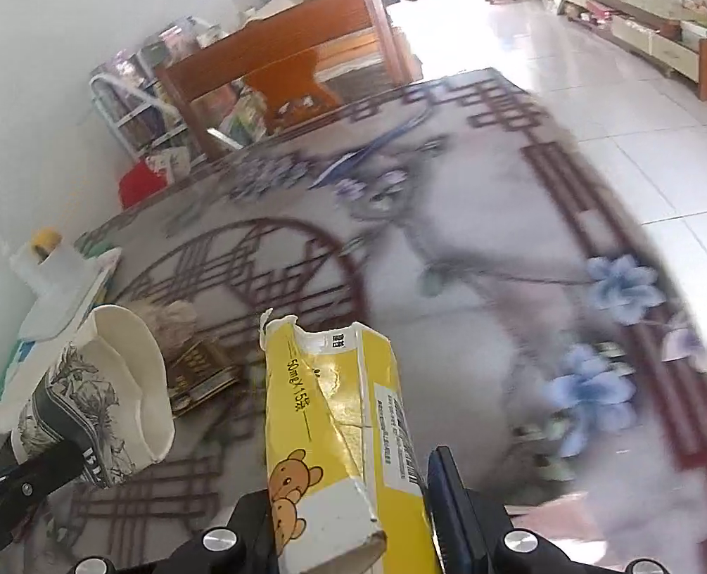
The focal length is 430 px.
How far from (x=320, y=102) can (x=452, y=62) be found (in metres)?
2.49

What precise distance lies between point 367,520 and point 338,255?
1.124 feet

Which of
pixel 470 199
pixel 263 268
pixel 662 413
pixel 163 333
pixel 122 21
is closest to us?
pixel 662 413

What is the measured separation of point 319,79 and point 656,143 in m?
1.61

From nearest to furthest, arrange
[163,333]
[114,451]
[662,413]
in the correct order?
[114,451]
[662,413]
[163,333]

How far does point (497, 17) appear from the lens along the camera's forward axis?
3.34 metres

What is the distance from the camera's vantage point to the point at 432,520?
0.08 metres

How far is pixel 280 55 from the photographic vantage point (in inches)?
25.80

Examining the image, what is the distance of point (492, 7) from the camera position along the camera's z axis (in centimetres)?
370.8

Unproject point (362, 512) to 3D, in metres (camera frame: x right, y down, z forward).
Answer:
(0.001, 0.042, 0.073)

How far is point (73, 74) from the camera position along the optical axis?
896 mm

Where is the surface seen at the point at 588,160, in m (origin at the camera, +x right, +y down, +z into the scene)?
(0.235, -0.138, 0.383)

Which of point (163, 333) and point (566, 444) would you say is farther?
point (163, 333)

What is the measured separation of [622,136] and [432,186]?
1.70 metres

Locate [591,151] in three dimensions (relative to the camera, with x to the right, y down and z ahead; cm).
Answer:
(98.5, -60.8, 157.0)

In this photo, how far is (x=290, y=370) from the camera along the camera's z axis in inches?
4.34

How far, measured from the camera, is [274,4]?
2.33 m

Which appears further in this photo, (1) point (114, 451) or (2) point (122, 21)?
(2) point (122, 21)

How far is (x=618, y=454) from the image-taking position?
19.8cm

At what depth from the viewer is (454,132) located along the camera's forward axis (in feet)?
1.61

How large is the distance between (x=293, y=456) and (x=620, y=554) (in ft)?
0.64

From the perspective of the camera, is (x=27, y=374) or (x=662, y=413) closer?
(x=662, y=413)

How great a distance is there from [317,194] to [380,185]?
79mm
